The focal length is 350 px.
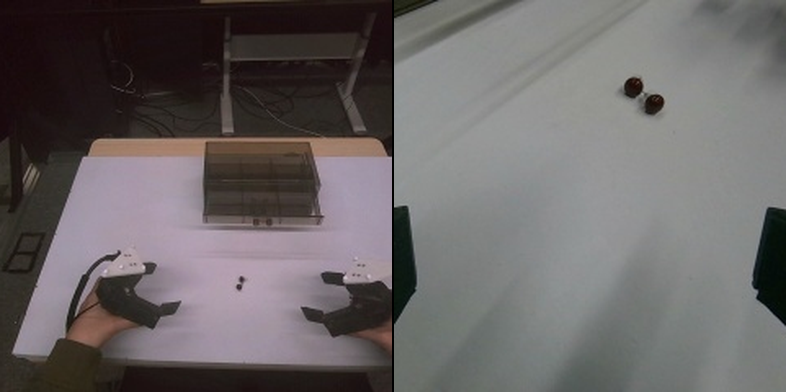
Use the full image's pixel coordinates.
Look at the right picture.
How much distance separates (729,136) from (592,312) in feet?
0.460

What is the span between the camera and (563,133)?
0.191 metres

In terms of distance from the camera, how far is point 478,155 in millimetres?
169

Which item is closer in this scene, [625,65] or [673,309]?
[673,309]

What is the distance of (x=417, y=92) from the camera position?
18.7cm

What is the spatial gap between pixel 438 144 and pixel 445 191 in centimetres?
3.0

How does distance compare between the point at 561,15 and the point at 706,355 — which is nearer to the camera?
the point at 706,355

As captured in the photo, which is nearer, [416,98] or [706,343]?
[706,343]

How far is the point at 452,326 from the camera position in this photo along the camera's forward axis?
0.395 feet

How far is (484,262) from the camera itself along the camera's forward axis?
13.7cm

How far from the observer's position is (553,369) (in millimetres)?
120

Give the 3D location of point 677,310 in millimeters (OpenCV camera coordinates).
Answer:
(34, 45, 143)

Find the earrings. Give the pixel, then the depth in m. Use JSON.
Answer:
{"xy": [652, 105], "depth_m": 0.210}

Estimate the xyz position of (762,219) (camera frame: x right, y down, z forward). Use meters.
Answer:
(0.083, 0.012, 0.183)

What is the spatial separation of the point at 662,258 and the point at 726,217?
44 mm

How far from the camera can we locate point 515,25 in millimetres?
248

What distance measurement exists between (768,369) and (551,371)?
0.081 meters

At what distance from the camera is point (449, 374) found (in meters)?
0.111
